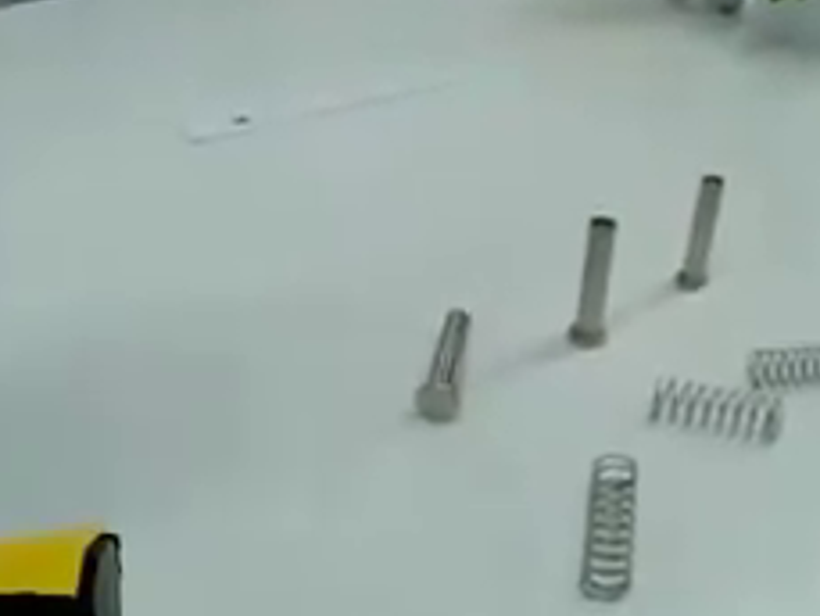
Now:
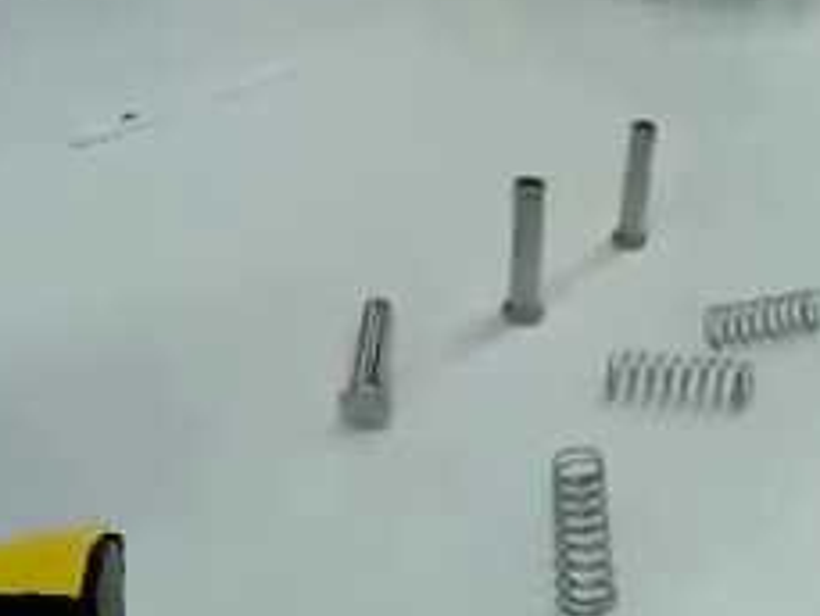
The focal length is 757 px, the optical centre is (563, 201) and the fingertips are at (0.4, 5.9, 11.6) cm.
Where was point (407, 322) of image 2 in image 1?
[482, 334]
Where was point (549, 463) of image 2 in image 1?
[590, 468]
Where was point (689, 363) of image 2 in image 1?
[727, 396]
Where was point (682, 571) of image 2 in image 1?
[703, 582]
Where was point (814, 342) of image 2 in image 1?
out of view
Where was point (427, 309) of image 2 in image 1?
[500, 325]
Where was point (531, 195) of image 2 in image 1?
[603, 233]
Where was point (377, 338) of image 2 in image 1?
[455, 345]
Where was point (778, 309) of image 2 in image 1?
[817, 358]
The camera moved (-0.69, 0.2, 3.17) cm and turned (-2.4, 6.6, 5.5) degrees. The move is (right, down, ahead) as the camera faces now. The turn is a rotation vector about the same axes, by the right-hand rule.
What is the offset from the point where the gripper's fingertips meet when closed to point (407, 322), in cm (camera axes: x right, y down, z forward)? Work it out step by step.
Match in image 1: (482, 334)
Lens distortion: small
Corrected for the turn = (482, 334) rotated by (2.4, -6.6, -5.5) degrees = (405, 315)
Parallax in y = 315 - 322 = -7 px, too small to triangulate
Depth ~ 28.6 cm
Right of the camera ~ -6.0 cm
Down from the camera ~ 4.7 cm
From the fingertips = (right, down, depth) - fingertips = (-6.0, 4.7, 28.6) - (0.4, 5.9, 11.6) = (-6.4, -1.2, 17.0) cm
Would the fingertips close on that exact spot? no
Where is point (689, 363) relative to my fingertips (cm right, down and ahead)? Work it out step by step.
Match in image 1: (727, 396)
Lens distortion: too large to triangulate
Depth ~ 27.2 cm
Right of the camera ~ 4.6 cm
Down from the camera ~ 6.0 cm
From the fingertips = (right, down, depth) - fingertips = (4.6, 6.0, 27.2) - (0.4, 5.9, 11.6) = (4.2, 0.1, 15.6) cm
Would the fingertips close on that exact spot? no
